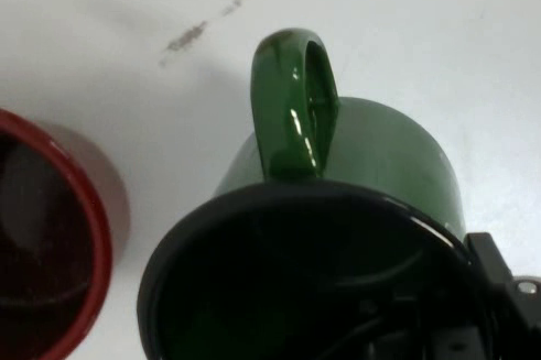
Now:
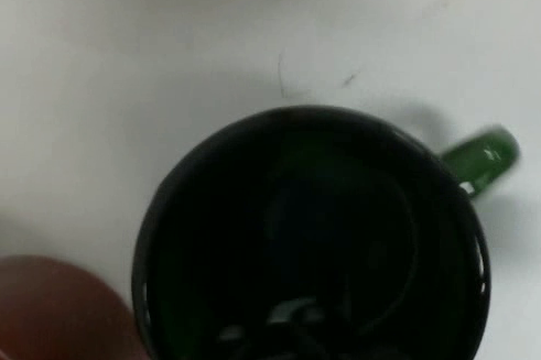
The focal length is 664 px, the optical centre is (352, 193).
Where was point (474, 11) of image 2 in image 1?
out of view
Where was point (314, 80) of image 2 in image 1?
out of view
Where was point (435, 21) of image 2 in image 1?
out of view
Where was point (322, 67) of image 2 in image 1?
out of view
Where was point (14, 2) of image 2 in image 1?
out of view
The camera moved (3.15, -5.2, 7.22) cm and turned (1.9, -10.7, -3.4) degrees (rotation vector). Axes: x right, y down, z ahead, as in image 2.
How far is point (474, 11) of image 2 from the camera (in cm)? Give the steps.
In image 1: out of view, so can't triangulate
Depth by eye ≈ 25.3 cm
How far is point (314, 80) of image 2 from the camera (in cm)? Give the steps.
In image 1: out of view, so can't triangulate
Depth by eye ≈ 25.4 cm
